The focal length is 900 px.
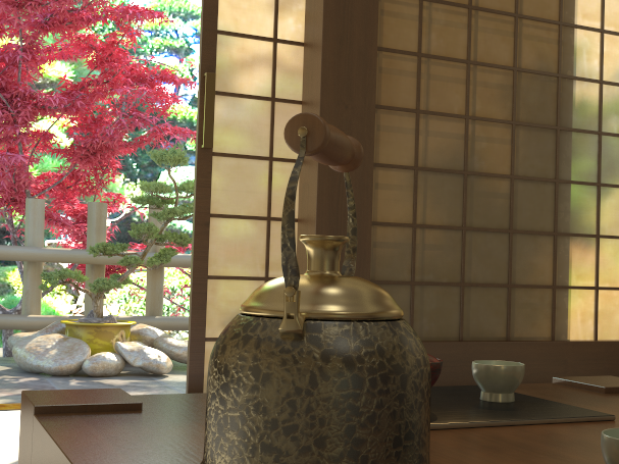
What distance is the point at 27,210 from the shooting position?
5.90 m

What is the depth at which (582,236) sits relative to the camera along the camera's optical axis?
4.28 m

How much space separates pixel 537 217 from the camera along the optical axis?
4190mm

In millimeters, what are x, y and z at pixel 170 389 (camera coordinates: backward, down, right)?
(-4560, 789, -696)

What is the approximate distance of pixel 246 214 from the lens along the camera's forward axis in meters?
3.73

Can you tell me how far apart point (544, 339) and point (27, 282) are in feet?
11.0

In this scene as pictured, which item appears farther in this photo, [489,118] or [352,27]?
[489,118]

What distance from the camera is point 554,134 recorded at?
4239 mm

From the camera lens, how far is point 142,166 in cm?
982

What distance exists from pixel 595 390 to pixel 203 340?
236 cm

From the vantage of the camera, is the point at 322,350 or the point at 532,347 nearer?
the point at 322,350

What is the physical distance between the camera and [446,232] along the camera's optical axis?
399cm

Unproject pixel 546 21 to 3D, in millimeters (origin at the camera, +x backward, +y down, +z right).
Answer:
(-4226, -988, 1113)

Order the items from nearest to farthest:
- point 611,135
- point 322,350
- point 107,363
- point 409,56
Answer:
point 322,350 < point 409,56 < point 611,135 < point 107,363

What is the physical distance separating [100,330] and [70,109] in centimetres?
187

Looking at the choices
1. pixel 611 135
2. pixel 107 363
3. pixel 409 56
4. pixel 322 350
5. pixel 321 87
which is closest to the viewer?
pixel 322 350

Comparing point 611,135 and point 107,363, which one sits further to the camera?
point 107,363

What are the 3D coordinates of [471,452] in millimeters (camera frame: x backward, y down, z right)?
(-929, 227, 167)

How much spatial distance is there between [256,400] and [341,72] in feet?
10.4

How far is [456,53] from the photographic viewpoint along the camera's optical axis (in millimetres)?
4029

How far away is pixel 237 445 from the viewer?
63 cm

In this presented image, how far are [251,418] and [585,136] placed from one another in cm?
398

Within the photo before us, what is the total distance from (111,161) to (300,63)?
356cm
